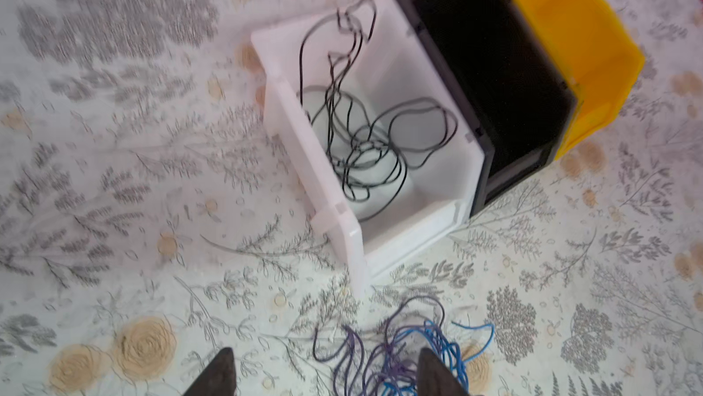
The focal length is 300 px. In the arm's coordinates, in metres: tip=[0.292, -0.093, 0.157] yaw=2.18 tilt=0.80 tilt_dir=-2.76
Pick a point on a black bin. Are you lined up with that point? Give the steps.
Black bin: pixel (490, 66)
Where the gripper would land if lowered straight down: (281, 324)
Offset right in the image ≈ 0.200 m
Offset up in the image ≈ 0.227 m
Image right, in the arm's axes = (cos(yaw), sin(yaw)) = (cos(2.18), sin(2.18)) = (-0.572, 0.820)
Image up, in the arm's axes = (-sin(yaw), cos(yaw)) = (-0.820, -0.572)
Move = offset right × image right + offset up × image up = 0.200 × (-0.572, 0.820) + 0.227 × (-0.820, -0.572) = (-0.301, 0.034) m
Goal = tip + move = (0.292, -0.093) + (-0.301, 0.034) = (-0.009, -0.059) m
Length of the move = √((-0.301)² + 0.034²) = 0.303 m
Lined up (within 0.02 m)? 0.303 ≥ 0.02, so no
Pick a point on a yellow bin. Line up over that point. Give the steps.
Yellow bin: pixel (572, 30)
Where the gripper would land if lowered straight down: (281, 324)
Offset right in the image ≈ 0.306 m
Offset up in the image ≈ 0.280 m
Image right, in the arm's axes = (cos(yaw), sin(yaw)) = (cos(2.18), sin(2.18)) = (-0.572, 0.820)
Image up, in the arm's axes = (-sin(yaw), cos(yaw)) = (-0.820, -0.572)
Move = offset right × image right + offset up × image up = 0.306 × (-0.572, 0.820) + 0.280 × (-0.820, -0.572) = (-0.405, 0.091) m
Goal = tip + move = (0.292, -0.093) + (-0.405, 0.091) = (-0.113, -0.002) m
Length of the move = √((-0.405)² + 0.091²) = 0.415 m
Lined up to begin with (within 0.02 m)? 0.415 ≥ 0.02, so no
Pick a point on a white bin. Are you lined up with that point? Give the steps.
White bin: pixel (406, 237)
Where the gripper would land if lowered straight down: (281, 324)
Offset right in the image ≈ 0.090 m
Offset up in the image ≈ 0.059 m
Image right, in the arm's axes = (cos(yaw), sin(yaw)) = (cos(2.18), sin(2.18)) = (-0.572, 0.820)
Image up, in the arm's axes = (-sin(yaw), cos(yaw)) = (-0.820, -0.572)
Move = offset right × image right + offset up × image up = 0.090 × (-0.572, 0.820) + 0.059 × (-0.820, -0.572) = (-0.100, 0.040) m
Goal = tip + move = (0.292, -0.093) + (-0.100, 0.040) = (0.192, -0.053) m
Length of the move = √((-0.100)² + 0.040²) = 0.108 m
Lined up (within 0.02 m)? 0.108 ≥ 0.02, so no
